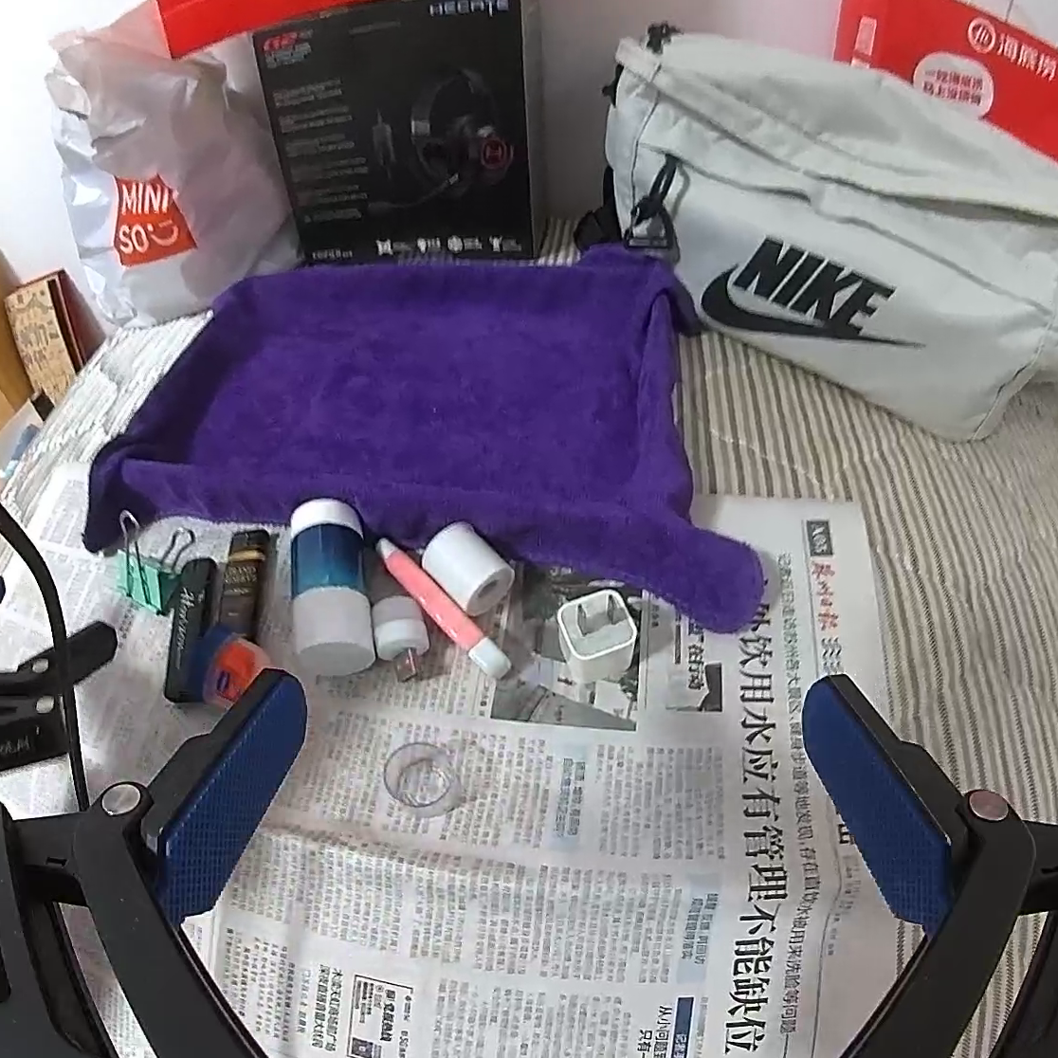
**Would shoving the dark brown tube at (247,589) rightward bring it closer to the middle of the picture?
A) yes
B) no**
A

**If the white roll were pushed toward the left edge of the photo, would it get horizontally farther from the mint binder clip?
A) no
B) yes**
A

**If a person looks straight into the lens, is the white roll on their left side relative to the black tube at (191,627)?
A) yes
B) no**
A

**Rotate the picture so its left edge becomes the top. Is the white charger now above or below the mint binder clip?
A) below
B) above**
A

**Reading the objects left to right like words in a sentence, does the white charger come before or after the black tube at (191,627)?
A) after
B) before**
A

**Seen through the back of a slide of this image, which side holds the blue-and-white bottle at (327,578), left or right?
A) right
B) left**
A

